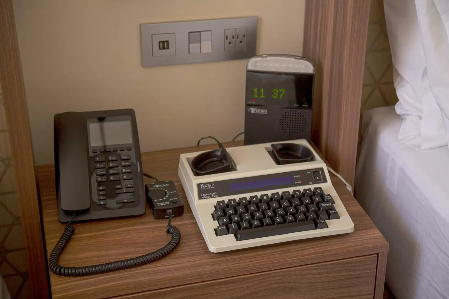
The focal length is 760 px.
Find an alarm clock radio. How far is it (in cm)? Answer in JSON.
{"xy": [278, 98], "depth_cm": 150.0}
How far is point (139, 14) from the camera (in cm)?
147.7
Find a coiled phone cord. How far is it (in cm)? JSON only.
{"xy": [112, 264], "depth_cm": 120.6}
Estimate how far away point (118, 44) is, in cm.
149.3
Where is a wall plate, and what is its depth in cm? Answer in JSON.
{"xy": [184, 41], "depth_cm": 151.7}
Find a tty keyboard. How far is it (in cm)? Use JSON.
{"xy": [263, 200], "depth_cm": 131.6}
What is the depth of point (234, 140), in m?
1.639
